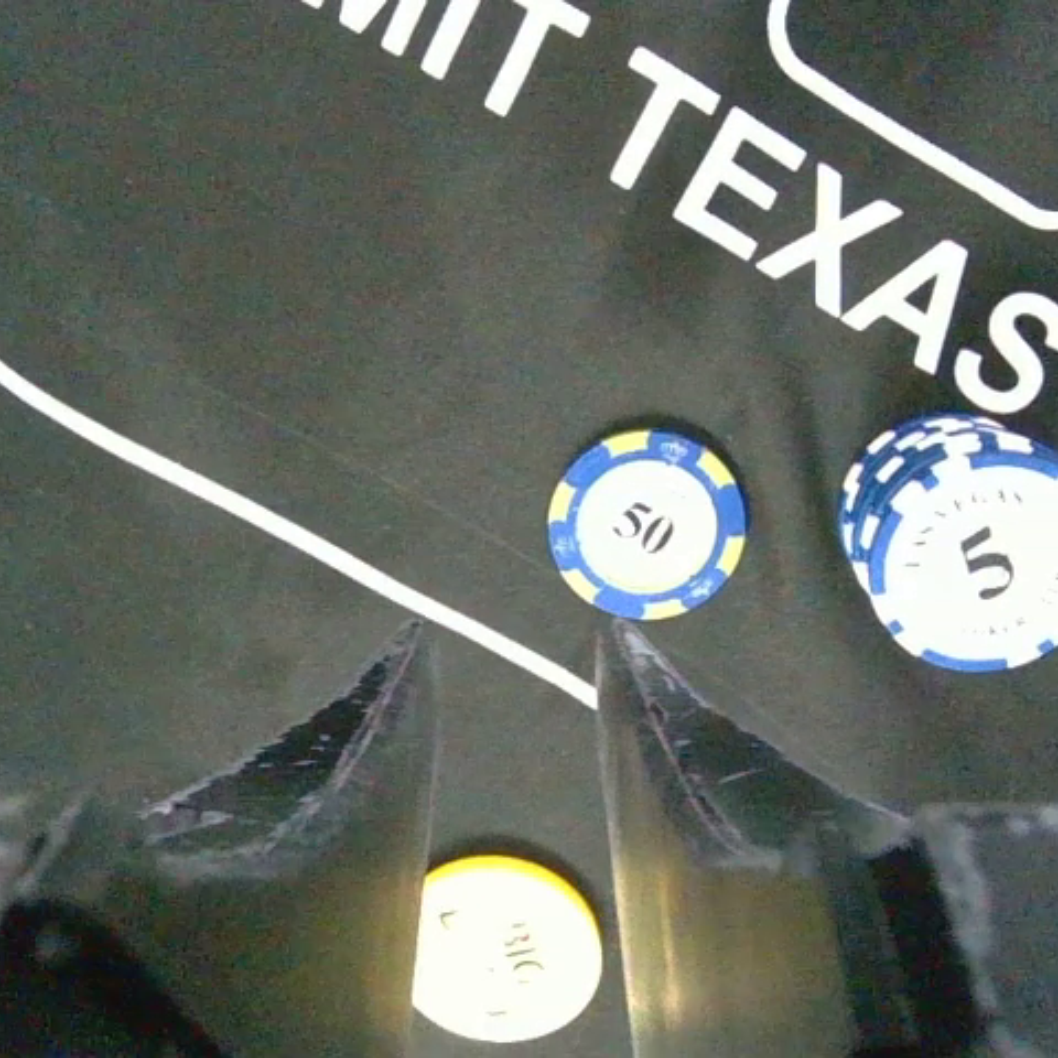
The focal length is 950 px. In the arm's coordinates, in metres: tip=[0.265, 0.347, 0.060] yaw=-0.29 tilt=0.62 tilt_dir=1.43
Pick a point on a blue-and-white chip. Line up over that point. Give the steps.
Blue-and-white chip: at (651, 527)
Spot straight below the gripper: (543, 552)
Offset right in the image ≈ 0.021 m
Offset up in the image ≈ 0.005 m
Image right, in the arm's axes = (cos(yaw), sin(yaw)) = (cos(-0.29), sin(-0.29)) = (0.958, -0.286)
Image up, in the arm's axes = (-sin(yaw), cos(yaw)) = (0.286, 0.958)
Move = offset right · image right + offset up · image up = 0.021 · (0.958, -0.286) + 0.005 · (0.286, 0.958) = (0.022, -0.001) m
Goal = tip + move = (0.265, 0.347) + (0.022, -0.001) = (0.287, 0.346) m
Length of the move = √(0.022² + (-0.001)²) = 0.022 m
Lined up already (within 0.02 m)? 0.022 ≥ 0.02, so no
